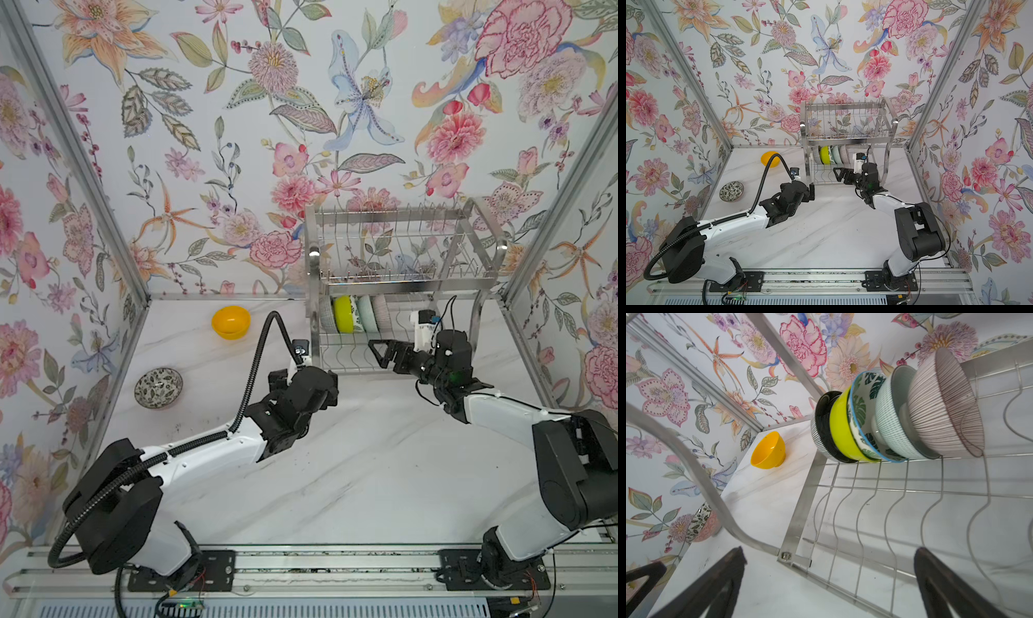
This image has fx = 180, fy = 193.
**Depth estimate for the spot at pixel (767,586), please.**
around 0.316 m

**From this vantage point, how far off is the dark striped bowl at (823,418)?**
around 0.254 m

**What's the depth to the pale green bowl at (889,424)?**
around 0.188 m

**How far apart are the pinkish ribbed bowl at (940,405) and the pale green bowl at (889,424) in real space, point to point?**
around 0.049 m

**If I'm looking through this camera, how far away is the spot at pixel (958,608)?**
around 0.067 m

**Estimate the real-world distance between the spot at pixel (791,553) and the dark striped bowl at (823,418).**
around 0.187 m

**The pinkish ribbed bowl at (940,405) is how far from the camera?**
around 0.151 m

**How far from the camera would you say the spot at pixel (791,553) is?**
around 0.252 m

